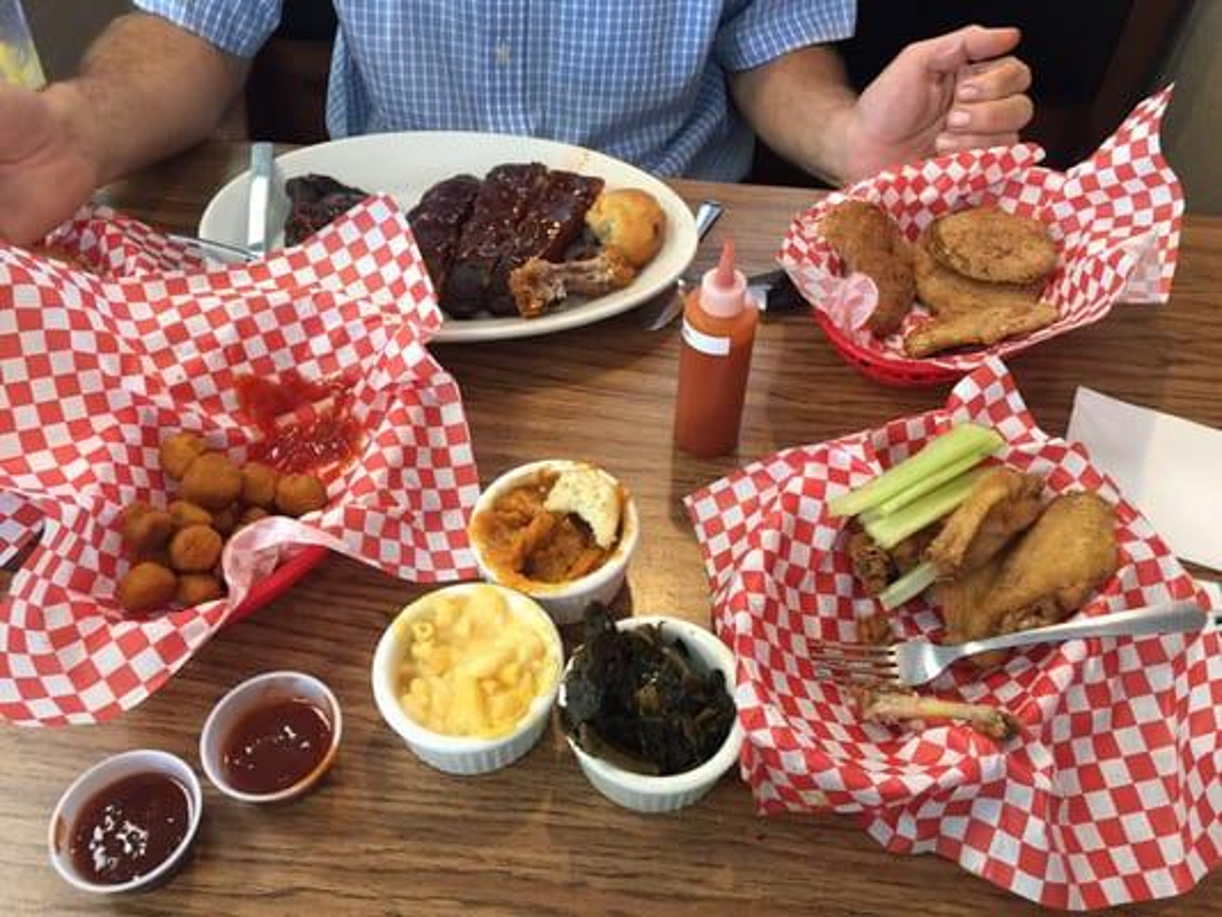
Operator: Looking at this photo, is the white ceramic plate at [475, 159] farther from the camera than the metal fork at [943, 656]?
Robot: yes
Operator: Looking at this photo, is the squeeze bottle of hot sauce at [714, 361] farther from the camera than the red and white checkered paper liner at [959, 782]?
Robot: yes
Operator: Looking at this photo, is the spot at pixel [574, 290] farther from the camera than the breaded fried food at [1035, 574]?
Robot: yes
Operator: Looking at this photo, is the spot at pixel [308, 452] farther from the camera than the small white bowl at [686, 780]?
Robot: yes
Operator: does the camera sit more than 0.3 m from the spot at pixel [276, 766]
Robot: yes
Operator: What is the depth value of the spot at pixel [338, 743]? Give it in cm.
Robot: around 66.2 cm
